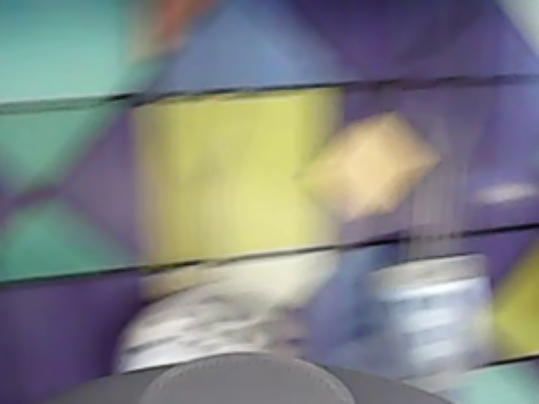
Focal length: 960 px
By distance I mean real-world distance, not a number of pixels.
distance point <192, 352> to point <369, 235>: 3 inches
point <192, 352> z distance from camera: 13 inches
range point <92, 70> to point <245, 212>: 3 inches
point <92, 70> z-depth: 12 inches
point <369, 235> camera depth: 14 inches
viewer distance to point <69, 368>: 13 inches
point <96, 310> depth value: 13 inches
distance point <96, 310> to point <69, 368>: 1 inch
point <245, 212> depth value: 13 inches
